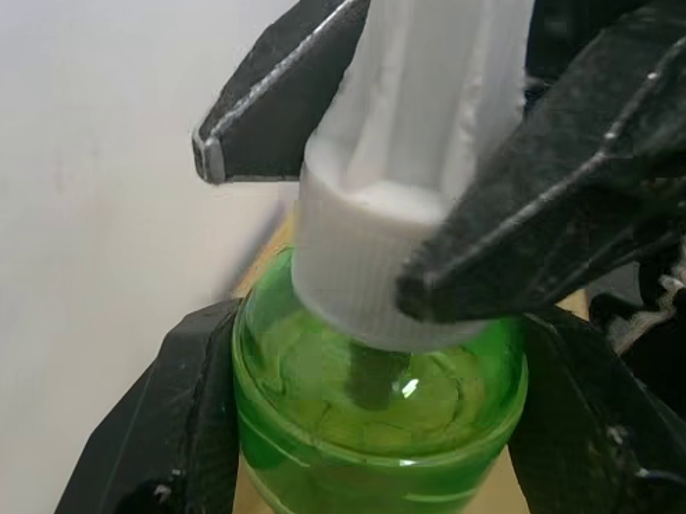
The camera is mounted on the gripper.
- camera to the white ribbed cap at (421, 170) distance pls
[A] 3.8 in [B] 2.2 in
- B
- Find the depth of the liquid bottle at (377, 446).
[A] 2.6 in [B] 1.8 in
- A
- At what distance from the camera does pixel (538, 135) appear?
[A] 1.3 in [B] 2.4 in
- B
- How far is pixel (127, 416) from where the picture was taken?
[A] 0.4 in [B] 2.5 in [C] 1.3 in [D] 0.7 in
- B
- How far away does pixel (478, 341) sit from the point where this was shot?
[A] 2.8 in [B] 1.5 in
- A
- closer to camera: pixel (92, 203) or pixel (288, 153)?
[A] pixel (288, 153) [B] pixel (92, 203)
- A
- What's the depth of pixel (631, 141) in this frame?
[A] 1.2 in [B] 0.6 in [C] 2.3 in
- C
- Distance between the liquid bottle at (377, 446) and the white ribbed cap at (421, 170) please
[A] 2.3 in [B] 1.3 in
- B
